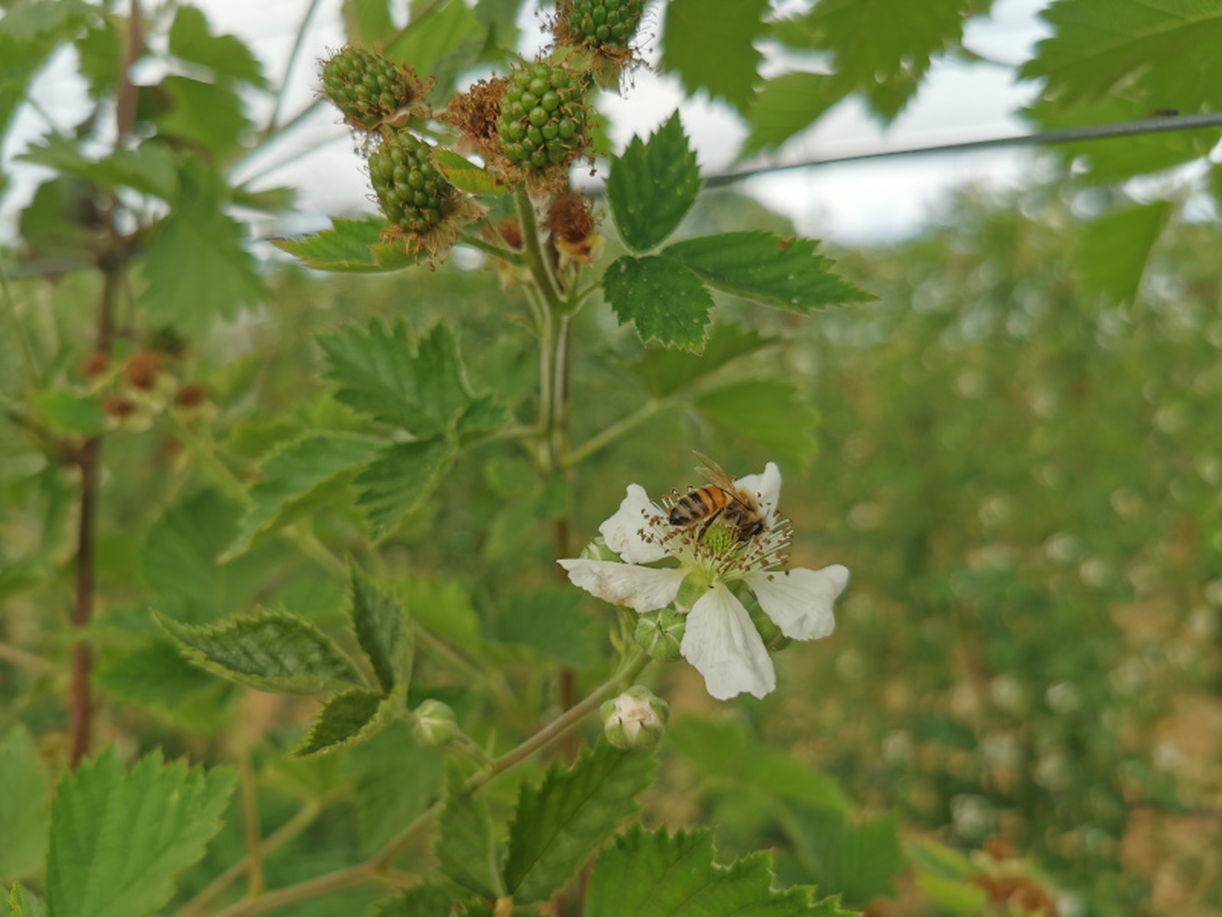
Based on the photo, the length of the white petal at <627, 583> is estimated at 0.017 metres.
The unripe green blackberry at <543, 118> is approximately 0.014 metres in width.
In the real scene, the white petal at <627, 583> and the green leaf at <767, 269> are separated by 0.051 metres, point to point.
